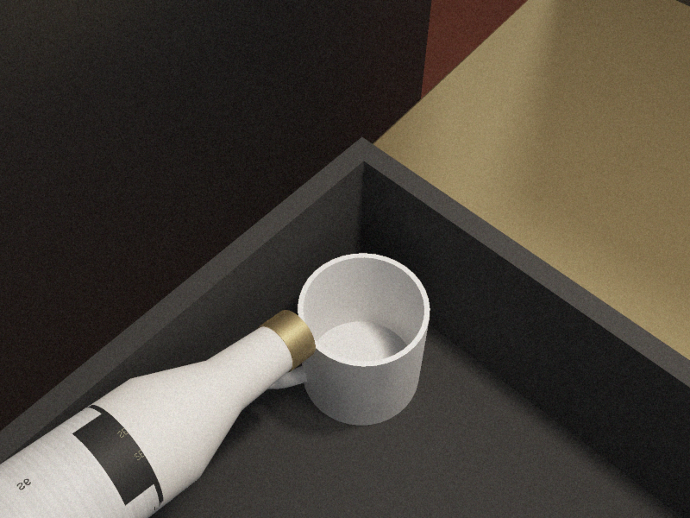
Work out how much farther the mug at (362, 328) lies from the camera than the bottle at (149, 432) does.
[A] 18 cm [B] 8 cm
[A]
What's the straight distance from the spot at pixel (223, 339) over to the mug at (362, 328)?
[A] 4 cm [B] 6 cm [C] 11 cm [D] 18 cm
[C]
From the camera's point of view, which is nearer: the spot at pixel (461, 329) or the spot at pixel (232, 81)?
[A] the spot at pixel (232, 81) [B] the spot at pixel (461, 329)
[B]
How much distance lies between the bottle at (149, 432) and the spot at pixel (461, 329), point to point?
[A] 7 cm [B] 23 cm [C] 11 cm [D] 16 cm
[B]
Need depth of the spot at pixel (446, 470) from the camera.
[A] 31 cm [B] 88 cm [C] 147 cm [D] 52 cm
[D]
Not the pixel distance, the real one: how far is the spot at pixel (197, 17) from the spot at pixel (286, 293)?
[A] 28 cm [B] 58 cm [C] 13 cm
[A]
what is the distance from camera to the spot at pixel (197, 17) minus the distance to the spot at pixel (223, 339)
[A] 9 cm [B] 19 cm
[B]
